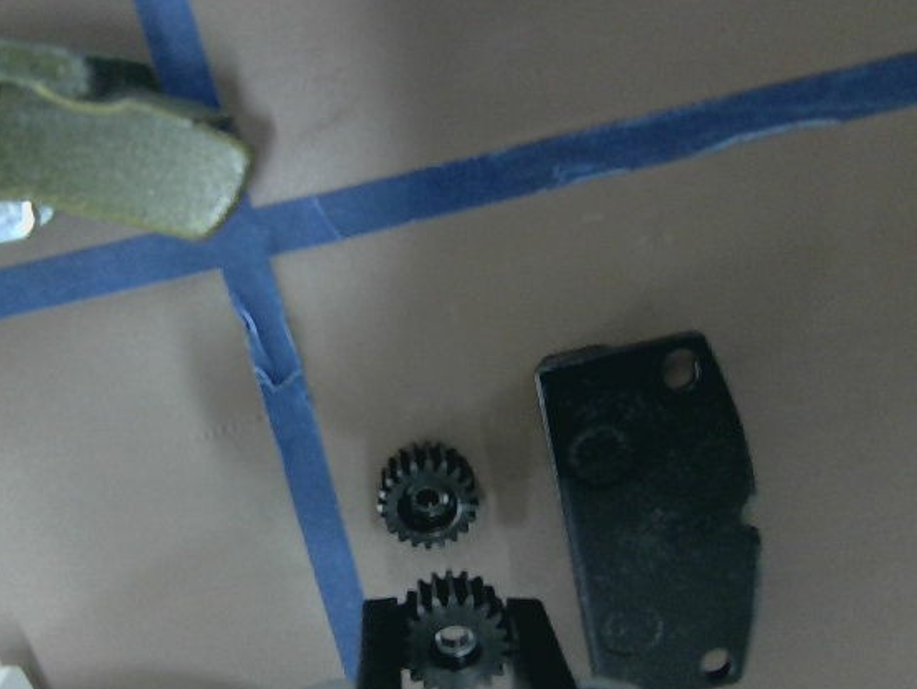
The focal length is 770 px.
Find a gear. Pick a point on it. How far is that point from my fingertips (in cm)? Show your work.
Where the fingertips would meet: at (451, 647), depth: about 16.0 cm
Gear: at (429, 494), depth: about 16.9 cm
Forward = object depth - fingertip depth = 16.9 - 16.0 = 0.9 cm
Right of the fingertips: about -0.4 cm
Down from the fingertips: about -3.1 cm
Straight-line distance = sqrt(forward^2 + right^2 + down^2) = sqrt(0.9^2 + (-0.4)^2 + (-3.1)^2) = 3.3 cm
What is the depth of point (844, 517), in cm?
17.8
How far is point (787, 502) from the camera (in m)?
0.176
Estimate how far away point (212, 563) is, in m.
0.181
